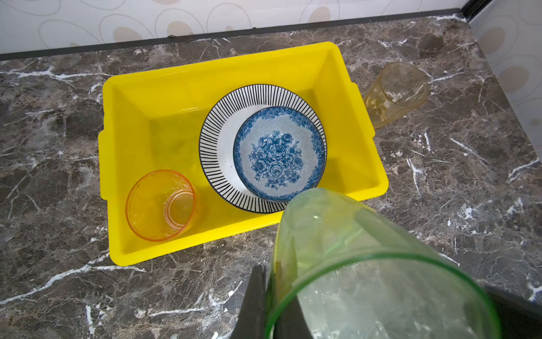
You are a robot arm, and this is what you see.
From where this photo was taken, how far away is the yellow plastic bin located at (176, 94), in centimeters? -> Roughly 31.8 cm.
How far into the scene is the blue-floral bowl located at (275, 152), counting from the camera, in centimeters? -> 28.6 cm or so.
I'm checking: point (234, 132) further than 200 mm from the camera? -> Yes
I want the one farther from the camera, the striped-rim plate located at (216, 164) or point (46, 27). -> That would be point (46, 27).
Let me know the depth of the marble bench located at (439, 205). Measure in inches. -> It's 14.3 in away.
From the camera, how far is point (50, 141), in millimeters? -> About 343 mm from the camera.
